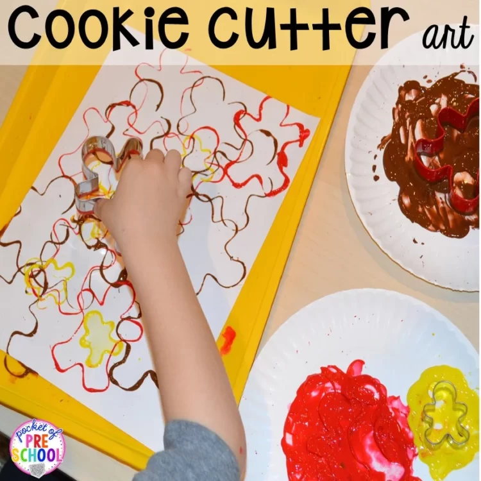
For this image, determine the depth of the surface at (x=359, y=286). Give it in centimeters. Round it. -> Approx. 74 cm.
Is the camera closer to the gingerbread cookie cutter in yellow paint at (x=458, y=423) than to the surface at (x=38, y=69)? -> Yes.
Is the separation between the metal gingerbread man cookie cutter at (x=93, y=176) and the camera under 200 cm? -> Yes.
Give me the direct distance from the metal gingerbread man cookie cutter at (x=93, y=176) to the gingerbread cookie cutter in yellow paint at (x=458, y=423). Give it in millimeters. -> Approx. 388 mm.
